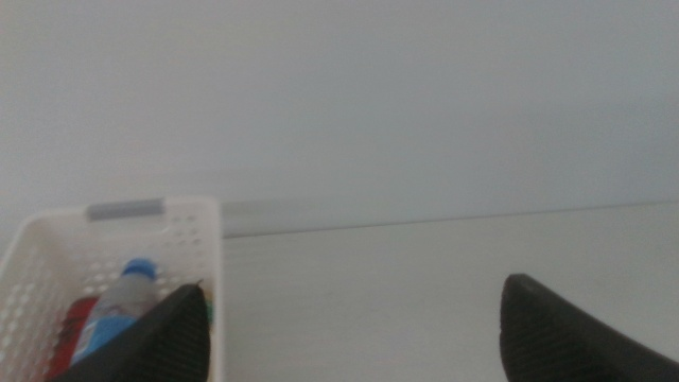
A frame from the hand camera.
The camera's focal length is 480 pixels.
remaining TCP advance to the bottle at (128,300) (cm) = 29
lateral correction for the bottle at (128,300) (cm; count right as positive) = -21
